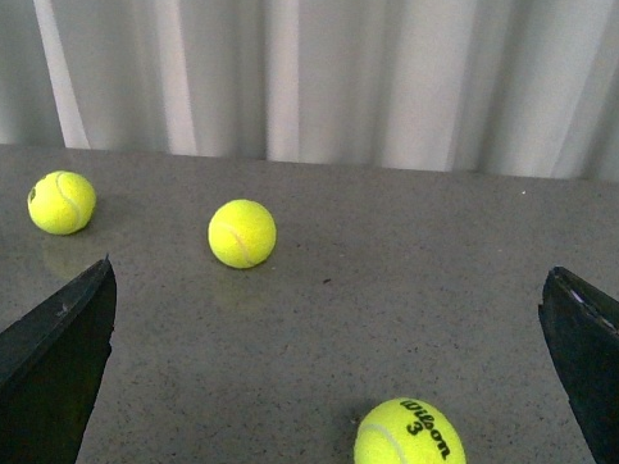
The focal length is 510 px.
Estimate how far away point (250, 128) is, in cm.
74.4
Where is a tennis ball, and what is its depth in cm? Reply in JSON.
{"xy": [404, 432], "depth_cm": 31.1}
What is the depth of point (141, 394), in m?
0.399
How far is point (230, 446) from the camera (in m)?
0.363
